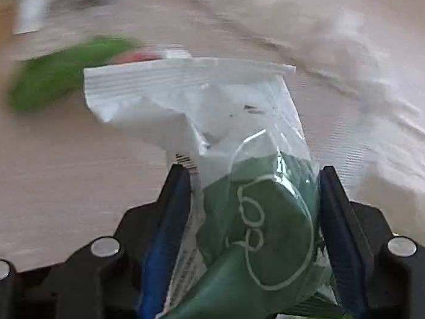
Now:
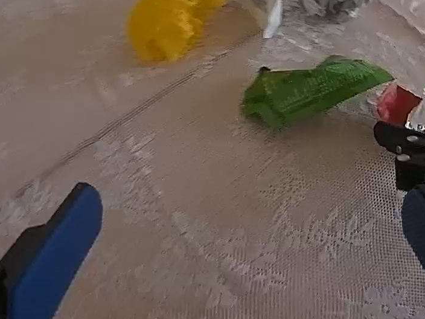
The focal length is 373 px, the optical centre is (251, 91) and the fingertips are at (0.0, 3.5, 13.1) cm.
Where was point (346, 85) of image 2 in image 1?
[85, 61]
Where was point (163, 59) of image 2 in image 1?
out of view
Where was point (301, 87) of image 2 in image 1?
[46, 71]
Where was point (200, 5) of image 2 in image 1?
out of view
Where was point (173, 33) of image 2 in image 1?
out of view
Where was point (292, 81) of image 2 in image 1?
[38, 68]
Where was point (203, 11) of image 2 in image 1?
out of view
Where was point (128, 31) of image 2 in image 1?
out of view
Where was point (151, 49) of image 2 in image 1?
out of view
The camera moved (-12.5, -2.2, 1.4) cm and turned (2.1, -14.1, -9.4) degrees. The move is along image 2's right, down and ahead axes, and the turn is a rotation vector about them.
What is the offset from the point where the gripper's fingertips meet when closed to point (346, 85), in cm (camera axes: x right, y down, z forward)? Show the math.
Same point in image 1: (85, 61)
Lens distortion: too large to triangulate
Depth ≈ 26.8 cm
Right of the camera ≈ 7.0 cm
Down from the camera ≈ -0.4 cm
Offset = (right, down, depth) - fingertips = (7.0, -0.4, 26.8) - (0.0, 3.5, 13.1) = (7.0, -3.9, 13.7) cm
Would closing now pinch that exact spot? no
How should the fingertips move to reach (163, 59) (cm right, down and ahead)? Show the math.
Same point in image 1: out of view, so can't triangulate
Depth ≈ 29.4 cm
Right of the camera ≈ -7.1 cm
Down from the camera ≈ -2.6 cm
Offset = (right, down, depth) - fingertips = (-7.1, -2.6, 29.4) - (0.0, 3.5, 13.1) = (-7.1, -6.1, 16.3) cm
Would closing now pinch that exact spot? no
